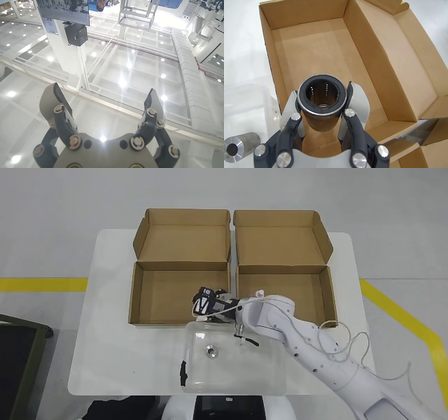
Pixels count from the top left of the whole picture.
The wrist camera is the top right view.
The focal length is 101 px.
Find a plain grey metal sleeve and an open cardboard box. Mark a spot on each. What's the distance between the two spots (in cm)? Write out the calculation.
Plain grey metal sleeve: pixel (239, 146), depth ≈ 14.2 cm
Open cardboard box: pixel (321, 46), depth ≈ 25.4 cm
Offset in the image plane ≈ 22.7 cm
Depth offset = 25.4 − 14.2 = 11.2 cm
Straight-line distance = √(offset in the image plane² + depth offset²) = √(22.7² + 11.2²) = 25.3 cm
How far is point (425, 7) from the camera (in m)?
1.389
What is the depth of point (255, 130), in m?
0.195
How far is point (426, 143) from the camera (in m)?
0.152
